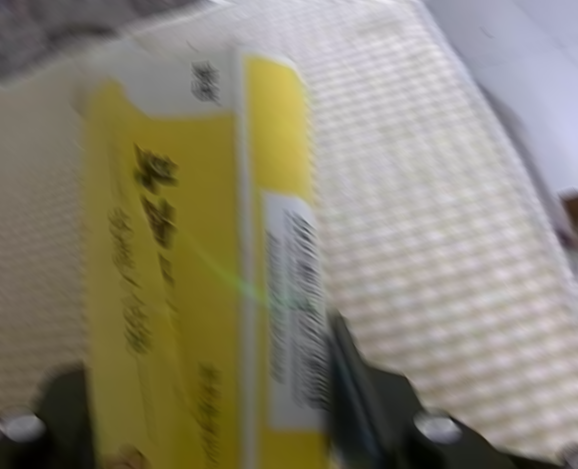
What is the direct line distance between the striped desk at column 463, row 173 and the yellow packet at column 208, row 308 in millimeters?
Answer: about 216 millimetres
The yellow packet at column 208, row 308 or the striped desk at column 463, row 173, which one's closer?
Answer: the yellow packet
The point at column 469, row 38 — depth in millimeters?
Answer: about 1484 millimetres
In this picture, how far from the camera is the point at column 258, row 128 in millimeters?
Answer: about 98 millimetres
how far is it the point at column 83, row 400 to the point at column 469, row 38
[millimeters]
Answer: about 1653 millimetres
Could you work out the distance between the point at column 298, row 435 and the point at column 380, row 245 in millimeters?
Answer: about 180 millimetres
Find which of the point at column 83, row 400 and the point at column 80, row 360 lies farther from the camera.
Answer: the point at column 80, row 360
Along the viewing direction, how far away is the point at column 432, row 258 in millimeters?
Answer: about 241 millimetres
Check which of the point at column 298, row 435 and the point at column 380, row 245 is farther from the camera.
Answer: the point at column 380, row 245
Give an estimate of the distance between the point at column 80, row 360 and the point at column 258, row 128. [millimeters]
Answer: about 214 millimetres
